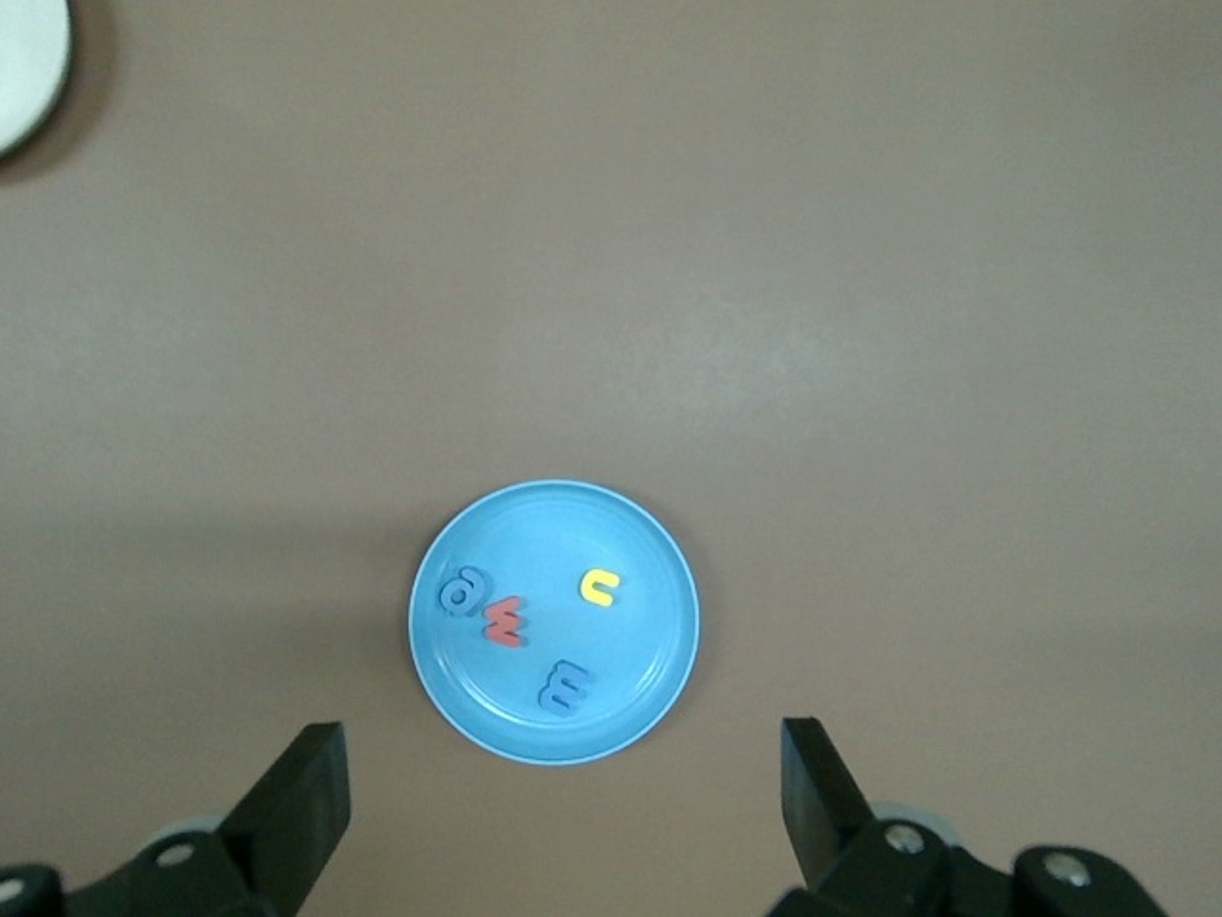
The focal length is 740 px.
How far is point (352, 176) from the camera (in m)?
0.509
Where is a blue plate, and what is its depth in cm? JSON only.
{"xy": [554, 616], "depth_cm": 52.2}
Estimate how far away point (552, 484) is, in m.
0.503
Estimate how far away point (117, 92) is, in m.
0.501
